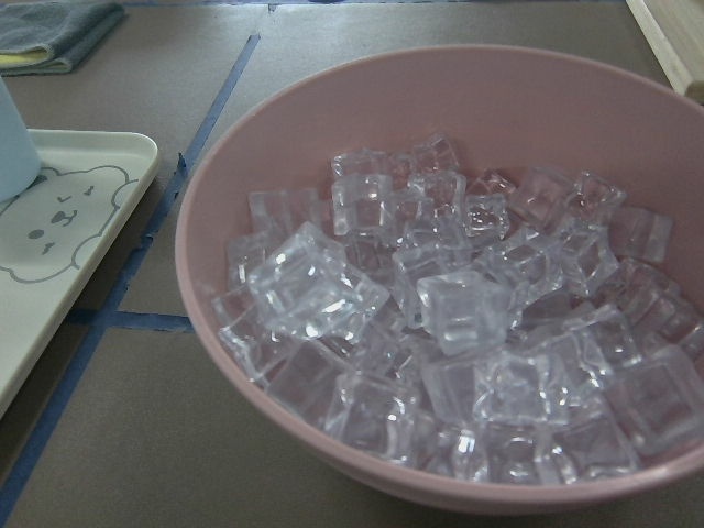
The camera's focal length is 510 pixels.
Q1. From the camera, how far is the spot at (x=392, y=138)?
a: 6.2 inches
b: 10.0 inches
A1. b: 10.0 inches

Q2. Find which of the spot at (x=2, y=468) and the spot at (x=4, y=149) lies farther from the camera.
a: the spot at (x=4, y=149)
b: the spot at (x=2, y=468)
A2. a: the spot at (x=4, y=149)

Q3. Tell me the depth offset from the spot at (x=394, y=488) to the spot at (x=469, y=296).
a: 2.4 inches
b: 1.5 inches
A3. a: 2.4 inches

